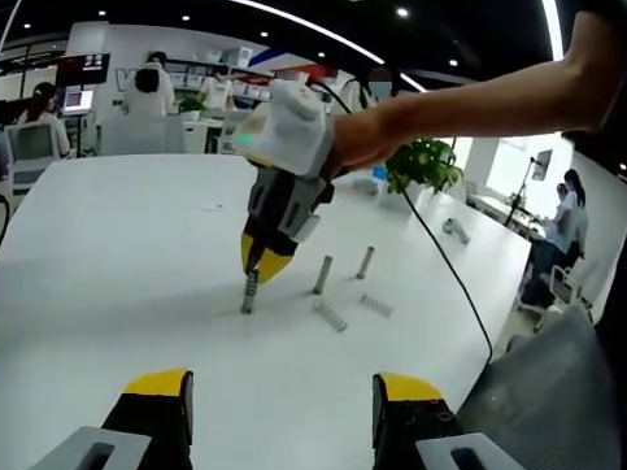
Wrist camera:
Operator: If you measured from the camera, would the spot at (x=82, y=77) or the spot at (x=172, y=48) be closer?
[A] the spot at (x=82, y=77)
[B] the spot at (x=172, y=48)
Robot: [A] the spot at (x=82, y=77)
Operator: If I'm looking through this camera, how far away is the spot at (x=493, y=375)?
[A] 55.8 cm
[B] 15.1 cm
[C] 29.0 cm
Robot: [C] 29.0 cm
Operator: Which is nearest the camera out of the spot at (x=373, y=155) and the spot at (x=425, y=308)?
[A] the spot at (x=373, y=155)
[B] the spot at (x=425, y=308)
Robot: [A] the spot at (x=373, y=155)
